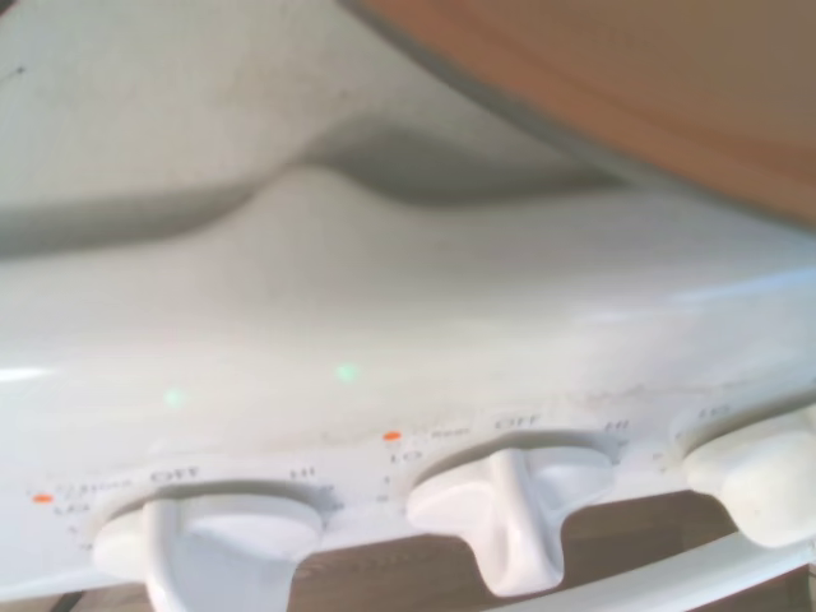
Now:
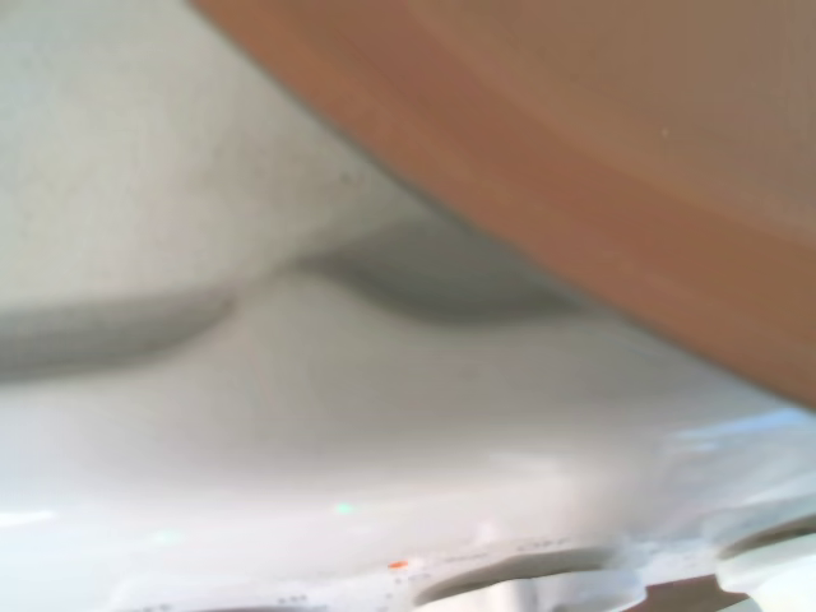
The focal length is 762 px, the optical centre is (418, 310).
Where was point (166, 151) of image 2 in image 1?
[195, 70]
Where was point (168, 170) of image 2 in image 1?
[197, 86]
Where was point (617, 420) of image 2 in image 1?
[571, 287]
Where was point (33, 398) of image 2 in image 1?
[90, 261]
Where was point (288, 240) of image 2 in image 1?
[297, 145]
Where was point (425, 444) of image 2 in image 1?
[409, 304]
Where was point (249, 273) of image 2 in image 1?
[264, 172]
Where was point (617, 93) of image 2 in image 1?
[573, 19]
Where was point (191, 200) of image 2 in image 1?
[216, 112]
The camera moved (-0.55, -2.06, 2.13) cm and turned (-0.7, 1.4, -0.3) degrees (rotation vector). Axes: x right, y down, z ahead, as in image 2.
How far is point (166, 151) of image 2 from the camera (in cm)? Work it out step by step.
Match in image 1: (195, 70)
Lens distortion: small
Without the rotation = (195, 70) rotated by (0.7, -1.4, 0.3) degrees = (175, 57)
Shift in y = 57 - 151 = -94 px
Pixels from centre = 57 - 310 = -253 px
Depth = (focal length * move down - pixels from centre * move ahead) / shift = (762 * (-2.06) - (-253) * 2.13) / (-94) = (-1569.72 - (-538.89)) / (-94) = -1030.83 / (-94) = 11.0 cm
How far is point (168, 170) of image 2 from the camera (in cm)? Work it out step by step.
Match in image 1: (197, 86)
Lens distortion: small
Without the rotation = (197, 86) rotated by (0.7, -1.4, 0.3) degrees = (177, 73)
Shift in y = 73 - 170 = -97 px
Pixels from centre = 73 - 310 = -237 px
Depth = (focal length * move down - pixels from centre * move ahead) / shift = (762 * (-2.06) - (-237) * 2.13) / (-97) = (-1569.72 - (-504.81)) / (-97) = -1064.91 / (-97) = 11.0 cm
